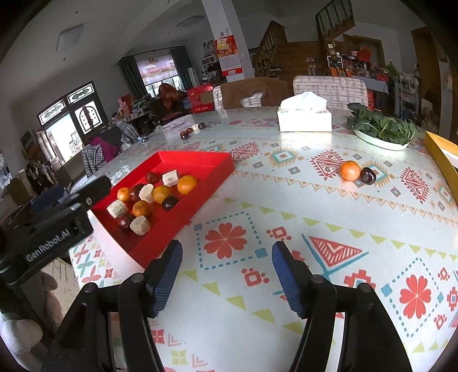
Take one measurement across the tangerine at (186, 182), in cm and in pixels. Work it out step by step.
Physical span ≈ 3.4 cm
Edges: (178, 191), (193, 176)
Apparent span = √((193 - 178)² + (191 - 176)²) = 21 px
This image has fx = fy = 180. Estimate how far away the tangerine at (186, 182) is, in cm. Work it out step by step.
Distance = focal length × physical span / apparent span = 180 × 3.4 / 21 = 29.1 cm
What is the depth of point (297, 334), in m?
0.107
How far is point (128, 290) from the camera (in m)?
0.061
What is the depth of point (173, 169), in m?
0.396
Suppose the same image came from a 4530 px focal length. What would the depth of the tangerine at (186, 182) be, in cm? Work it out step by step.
Distance = focal length × physical span / apparent span = 4530 × 3.4 / 21 = 733.4 cm
